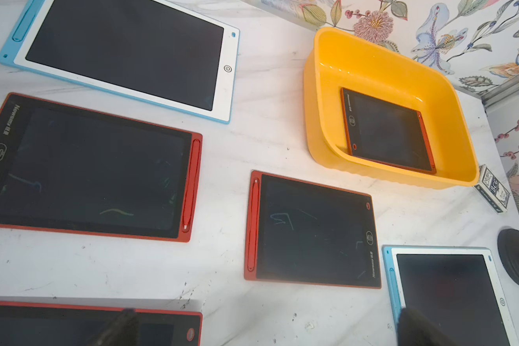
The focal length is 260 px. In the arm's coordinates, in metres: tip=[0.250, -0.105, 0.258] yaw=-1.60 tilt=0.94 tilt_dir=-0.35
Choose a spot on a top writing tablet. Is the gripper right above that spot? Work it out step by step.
Top writing tablet: pixel (311, 223)
Spot straight below the gripper: (187, 305)
Gap right in the image ≈ 0.168 m
Gap up in the image ≈ 0.103 m
Image right, in the arm's axes = (cos(yaw), sin(yaw)) = (cos(-1.60), sin(-1.60)) = (-0.029, -1.000)
Image up, in the arm's axes = (-sin(yaw), cos(yaw)) = (1.000, -0.029)
Move = gap right × image right + gap up × image up = 0.168 × (-0.029, -1.000) + 0.103 × (1.000, -0.029) = (0.098, -0.171) m
New position = tip + move = (0.250, -0.105) + (0.098, -0.171) = (0.348, -0.276) m
Distance to move = √(0.098² + (-0.171)²) = 0.197 m
Lined up (within 0.02 m)? 0.197 ≥ 0.02, so no
